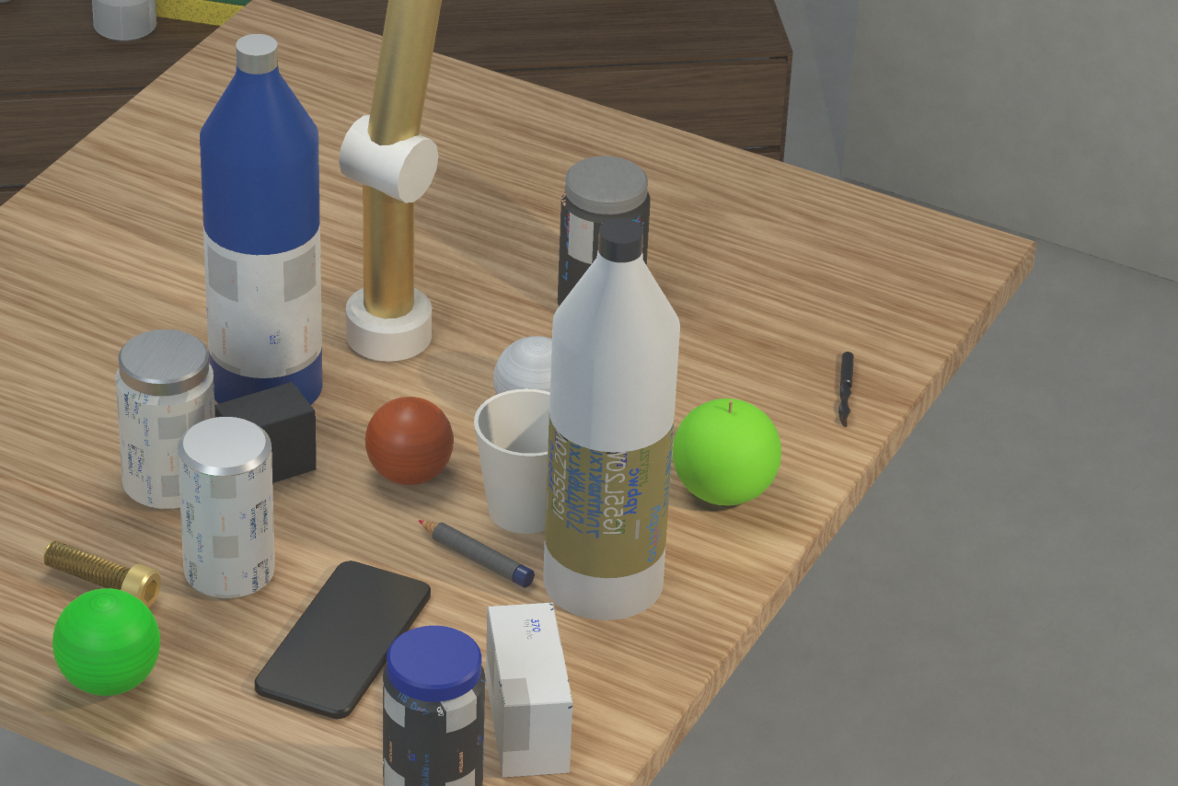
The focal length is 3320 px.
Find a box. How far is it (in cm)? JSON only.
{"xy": [528, 689], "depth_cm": 223.2}
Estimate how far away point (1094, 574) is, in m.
3.788
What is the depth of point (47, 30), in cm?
354.8
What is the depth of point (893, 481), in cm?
390.9
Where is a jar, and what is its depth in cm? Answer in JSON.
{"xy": [433, 710], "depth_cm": 216.2}
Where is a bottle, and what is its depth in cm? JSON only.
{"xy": [610, 433], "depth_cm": 228.7}
